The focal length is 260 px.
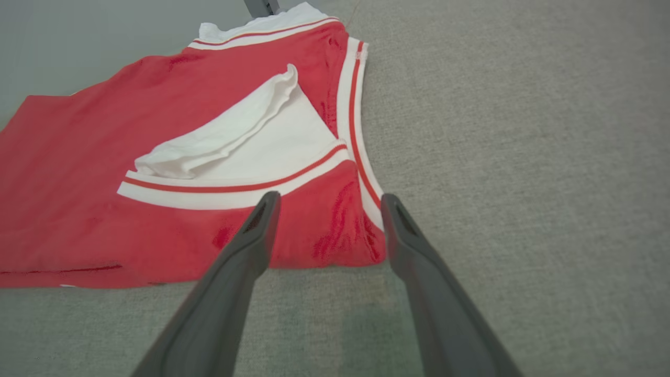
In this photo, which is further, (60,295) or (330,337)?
(60,295)

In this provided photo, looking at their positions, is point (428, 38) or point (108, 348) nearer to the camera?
point (108, 348)

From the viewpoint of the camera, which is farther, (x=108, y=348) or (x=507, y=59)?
(x=507, y=59)

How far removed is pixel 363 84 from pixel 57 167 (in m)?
0.276

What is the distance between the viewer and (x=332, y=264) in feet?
0.428

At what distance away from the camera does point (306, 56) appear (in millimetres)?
207

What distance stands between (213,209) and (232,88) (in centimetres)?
11.3

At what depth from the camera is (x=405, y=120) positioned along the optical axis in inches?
6.36

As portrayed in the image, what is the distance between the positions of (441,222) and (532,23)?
6.94 inches

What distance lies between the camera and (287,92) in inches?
7.19

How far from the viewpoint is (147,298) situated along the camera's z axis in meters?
0.143

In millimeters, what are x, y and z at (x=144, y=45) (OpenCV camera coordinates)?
(-424, -315, 559)

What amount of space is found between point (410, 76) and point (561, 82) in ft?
0.303

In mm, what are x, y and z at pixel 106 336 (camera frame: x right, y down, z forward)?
(-130, 87, 139)

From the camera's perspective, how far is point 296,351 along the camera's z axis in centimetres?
11.7

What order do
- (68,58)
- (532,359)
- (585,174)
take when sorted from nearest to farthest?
(532,359) → (585,174) → (68,58)

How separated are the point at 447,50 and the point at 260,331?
0.217 m

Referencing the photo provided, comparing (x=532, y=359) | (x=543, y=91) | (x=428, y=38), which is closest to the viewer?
(x=532, y=359)

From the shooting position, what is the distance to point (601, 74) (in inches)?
5.94

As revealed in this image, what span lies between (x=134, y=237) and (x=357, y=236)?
5.42 inches

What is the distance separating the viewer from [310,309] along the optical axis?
12.3 cm

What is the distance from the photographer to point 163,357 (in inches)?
2.03

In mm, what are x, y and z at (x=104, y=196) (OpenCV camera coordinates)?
(-170, 8, 184)
